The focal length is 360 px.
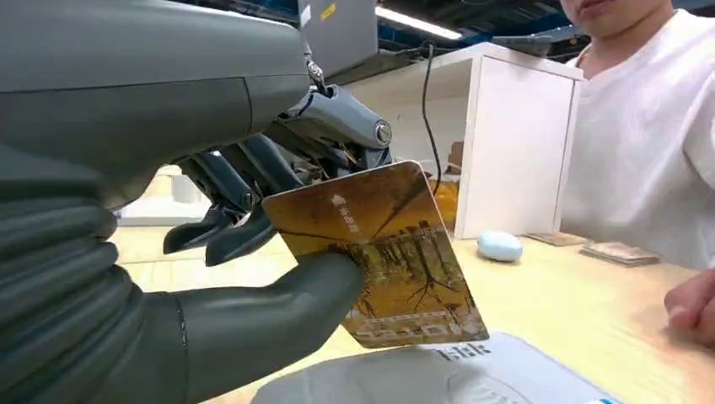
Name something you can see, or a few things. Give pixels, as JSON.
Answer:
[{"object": "card", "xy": [383, 252]}]

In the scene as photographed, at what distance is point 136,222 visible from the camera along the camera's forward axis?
0.448 metres
